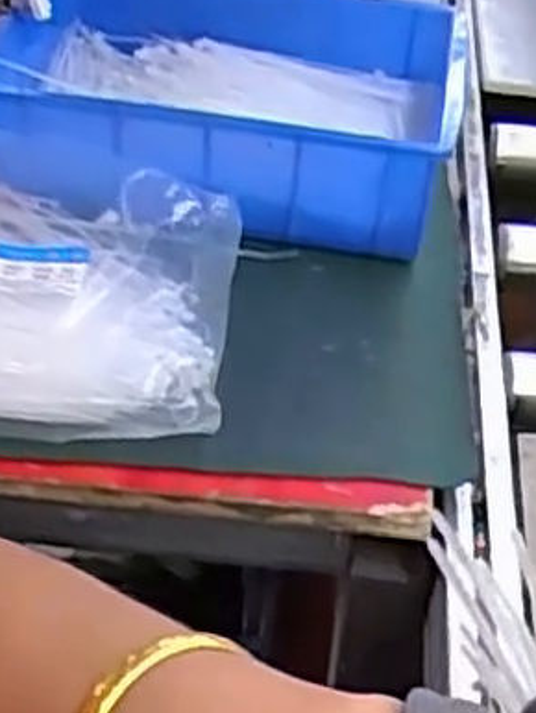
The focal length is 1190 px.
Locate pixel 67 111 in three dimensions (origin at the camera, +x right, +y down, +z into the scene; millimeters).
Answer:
(-116, -141, 710)

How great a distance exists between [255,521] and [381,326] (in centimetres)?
16.1

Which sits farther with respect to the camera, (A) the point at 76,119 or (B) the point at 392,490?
(A) the point at 76,119

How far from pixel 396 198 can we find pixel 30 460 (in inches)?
10.60

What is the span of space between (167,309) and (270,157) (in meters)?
0.114

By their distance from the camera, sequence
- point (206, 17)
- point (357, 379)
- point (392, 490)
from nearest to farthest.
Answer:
point (392, 490)
point (357, 379)
point (206, 17)

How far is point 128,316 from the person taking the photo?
67.3cm

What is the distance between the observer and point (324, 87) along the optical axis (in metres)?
0.859

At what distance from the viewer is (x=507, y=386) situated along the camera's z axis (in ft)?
2.431

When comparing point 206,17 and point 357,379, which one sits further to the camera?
point 206,17

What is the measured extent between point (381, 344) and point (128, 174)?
182 mm

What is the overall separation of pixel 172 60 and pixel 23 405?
0.331m

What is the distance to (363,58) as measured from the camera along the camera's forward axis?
0.848 m

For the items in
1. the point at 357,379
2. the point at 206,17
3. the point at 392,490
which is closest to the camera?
the point at 392,490

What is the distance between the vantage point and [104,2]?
868 millimetres

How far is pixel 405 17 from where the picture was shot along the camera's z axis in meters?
0.826

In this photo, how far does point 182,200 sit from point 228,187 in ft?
0.122

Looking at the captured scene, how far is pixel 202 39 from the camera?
85.6cm

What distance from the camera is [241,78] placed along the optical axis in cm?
85.2

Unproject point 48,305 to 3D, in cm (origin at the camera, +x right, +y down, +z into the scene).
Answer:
(-11.7, -2.7, 64.9)

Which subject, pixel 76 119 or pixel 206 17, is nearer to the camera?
pixel 76 119

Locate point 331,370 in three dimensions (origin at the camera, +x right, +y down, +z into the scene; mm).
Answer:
(37, 8, 681)

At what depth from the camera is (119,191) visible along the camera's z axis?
2.386 feet
